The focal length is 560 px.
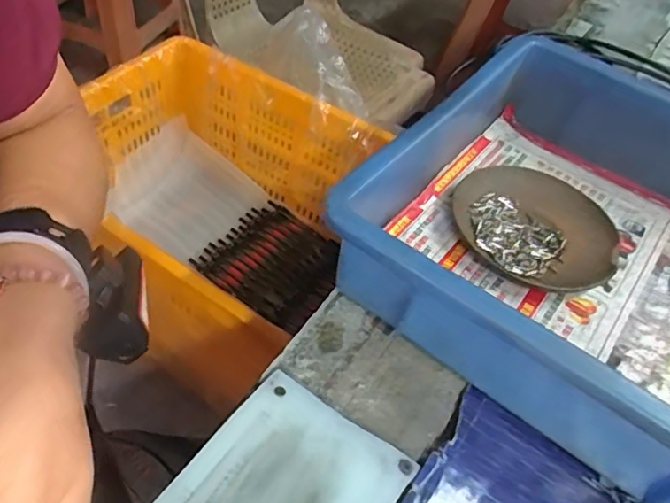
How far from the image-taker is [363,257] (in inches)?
12.56

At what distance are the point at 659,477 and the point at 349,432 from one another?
14.7 centimetres

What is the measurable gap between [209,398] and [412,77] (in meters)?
0.68

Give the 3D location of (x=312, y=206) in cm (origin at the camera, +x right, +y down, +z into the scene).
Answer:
(-3.7, -7.0, 87.6)

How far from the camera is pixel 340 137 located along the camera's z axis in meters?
0.73

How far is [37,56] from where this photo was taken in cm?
28.4

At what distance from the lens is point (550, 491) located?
0.32 m

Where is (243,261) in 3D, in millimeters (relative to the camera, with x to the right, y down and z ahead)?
(-139, 15, 827)

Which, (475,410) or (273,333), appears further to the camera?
(273,333)

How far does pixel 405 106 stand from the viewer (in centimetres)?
105.6

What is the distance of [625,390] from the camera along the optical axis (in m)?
0.27

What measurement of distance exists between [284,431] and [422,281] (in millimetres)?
109

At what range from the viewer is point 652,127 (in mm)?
473

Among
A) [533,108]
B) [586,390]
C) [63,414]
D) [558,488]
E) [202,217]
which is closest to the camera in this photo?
[63,414]

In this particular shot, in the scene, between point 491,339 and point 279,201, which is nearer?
point 491,339

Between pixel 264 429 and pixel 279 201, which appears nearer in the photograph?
pixel 264 429

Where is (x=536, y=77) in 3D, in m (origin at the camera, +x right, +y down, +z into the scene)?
(0.165, -0.145, 0.491)

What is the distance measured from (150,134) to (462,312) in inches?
27.37

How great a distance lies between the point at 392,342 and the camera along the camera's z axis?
357mm

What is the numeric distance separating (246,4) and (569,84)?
0.78m

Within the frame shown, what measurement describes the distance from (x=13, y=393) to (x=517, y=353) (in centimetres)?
23.1

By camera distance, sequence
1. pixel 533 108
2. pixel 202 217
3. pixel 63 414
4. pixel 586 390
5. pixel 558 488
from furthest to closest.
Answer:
1. pixel 202 217
2. pixel 533 108
3. pixel 558 488
4. pixel 586 390
5. pixel 63 414

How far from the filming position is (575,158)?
0.51 meters
